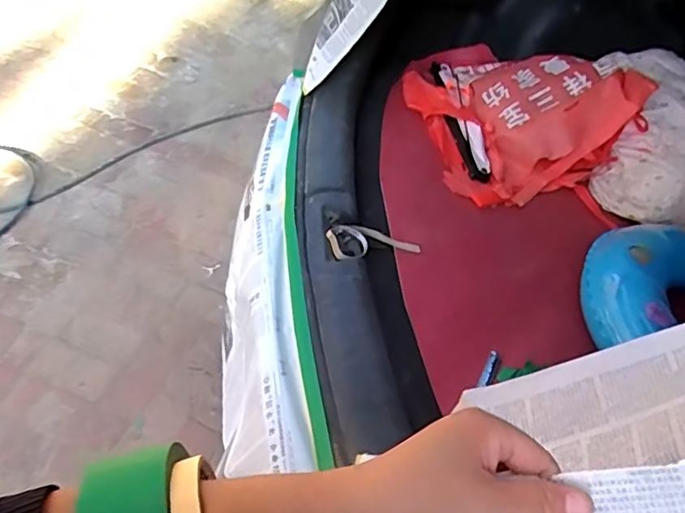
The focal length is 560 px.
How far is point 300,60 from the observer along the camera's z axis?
1.36m

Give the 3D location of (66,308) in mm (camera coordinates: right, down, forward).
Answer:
(-863, 164, 1757)

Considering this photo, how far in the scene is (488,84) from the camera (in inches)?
51.52

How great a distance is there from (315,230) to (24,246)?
1.23 metres

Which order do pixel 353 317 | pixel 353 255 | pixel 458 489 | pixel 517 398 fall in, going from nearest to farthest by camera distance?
pixel 458 489 < pixel 517 398 < pixel 353 317 < pixel 353 255

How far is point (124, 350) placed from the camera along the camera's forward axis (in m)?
1.69

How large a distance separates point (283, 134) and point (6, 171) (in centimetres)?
130.0

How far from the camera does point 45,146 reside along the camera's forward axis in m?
2.12

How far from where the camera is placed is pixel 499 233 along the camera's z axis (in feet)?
3.72

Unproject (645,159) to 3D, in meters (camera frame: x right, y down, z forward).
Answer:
(0.643, -0.206, 1.192)

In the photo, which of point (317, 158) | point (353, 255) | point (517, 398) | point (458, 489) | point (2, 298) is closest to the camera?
point (458, 489)

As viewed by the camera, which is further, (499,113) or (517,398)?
(499,113)

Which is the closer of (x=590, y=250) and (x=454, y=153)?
(x=590, y=250)

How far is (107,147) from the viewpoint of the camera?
7.044ft

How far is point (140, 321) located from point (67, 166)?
0.77 m

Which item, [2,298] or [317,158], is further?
[2,298]

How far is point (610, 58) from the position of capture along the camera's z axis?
132.5 centimetres

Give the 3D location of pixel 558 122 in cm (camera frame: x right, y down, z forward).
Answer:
(46.9, -28.9, 121.8)

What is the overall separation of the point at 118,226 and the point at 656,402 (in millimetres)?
1808

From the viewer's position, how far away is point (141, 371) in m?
1.68

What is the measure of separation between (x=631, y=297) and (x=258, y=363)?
0.65m

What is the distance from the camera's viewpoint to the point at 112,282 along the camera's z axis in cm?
181.9
